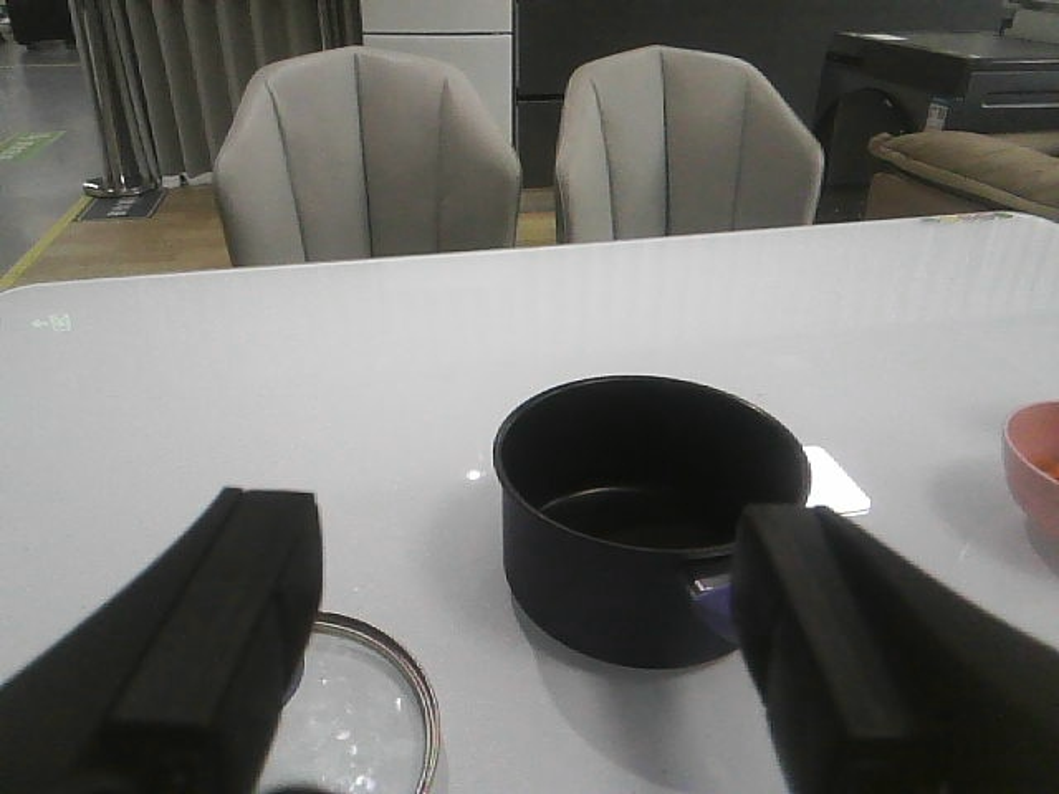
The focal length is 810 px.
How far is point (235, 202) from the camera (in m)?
1.257
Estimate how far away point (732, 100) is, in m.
1.428
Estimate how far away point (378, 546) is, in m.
0.508
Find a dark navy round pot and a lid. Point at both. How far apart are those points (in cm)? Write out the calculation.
Dark navy round pot: at (631, 475), depth ≈ 54.5 cm
Lid: at (358, 728), depth ≈ 39.3 cm
Offset across the image ≈ 18.1 cm
Depth offset = 54.5 - 39.3 = 15.2 cm
Distance = √(offset across the image² + depth offset²) = √(18.1² + 15.2²) = 23.6 cm
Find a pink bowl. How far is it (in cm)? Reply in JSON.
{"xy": [1031, 430], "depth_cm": 53.9}
